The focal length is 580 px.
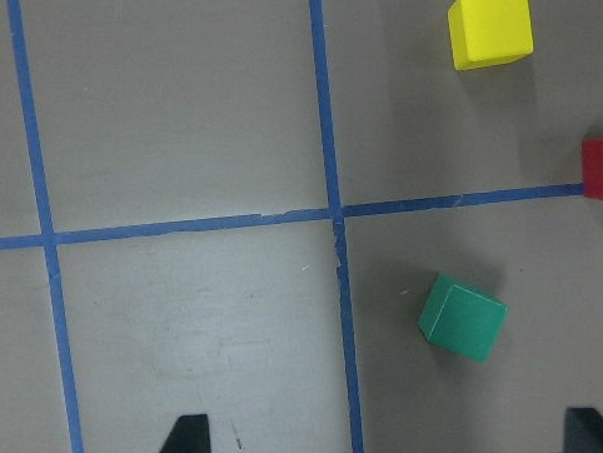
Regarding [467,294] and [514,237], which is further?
[514,237]

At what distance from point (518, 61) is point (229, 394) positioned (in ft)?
1.226

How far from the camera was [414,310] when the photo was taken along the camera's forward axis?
19.51 inches

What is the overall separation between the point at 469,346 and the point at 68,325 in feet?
1.094

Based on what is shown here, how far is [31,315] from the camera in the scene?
0.505 meters

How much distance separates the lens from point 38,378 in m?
0.512

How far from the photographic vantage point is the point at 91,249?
0.496m

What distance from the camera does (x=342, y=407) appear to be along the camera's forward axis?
50.8 centimetres

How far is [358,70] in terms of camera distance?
0.471 metres

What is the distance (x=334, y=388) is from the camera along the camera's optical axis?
0.506 meters

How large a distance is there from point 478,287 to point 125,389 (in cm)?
31.6

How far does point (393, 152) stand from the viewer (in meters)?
0.479

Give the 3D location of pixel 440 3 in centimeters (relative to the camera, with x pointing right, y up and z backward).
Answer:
(11.4, 18.2, -46.2)

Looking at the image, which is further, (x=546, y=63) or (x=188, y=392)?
(x=188, y=392)

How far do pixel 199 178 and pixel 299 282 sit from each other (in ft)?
0.396

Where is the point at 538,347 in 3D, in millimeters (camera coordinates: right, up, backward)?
(207, -106, -497)

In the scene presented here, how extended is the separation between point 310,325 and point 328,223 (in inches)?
3.54

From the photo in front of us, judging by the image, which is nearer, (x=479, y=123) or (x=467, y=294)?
(x=467, y=294)

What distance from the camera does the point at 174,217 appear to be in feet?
1.610

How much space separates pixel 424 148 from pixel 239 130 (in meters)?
0.155

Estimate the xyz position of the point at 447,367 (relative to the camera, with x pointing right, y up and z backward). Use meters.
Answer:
(0.127, -0.123, -0.501)
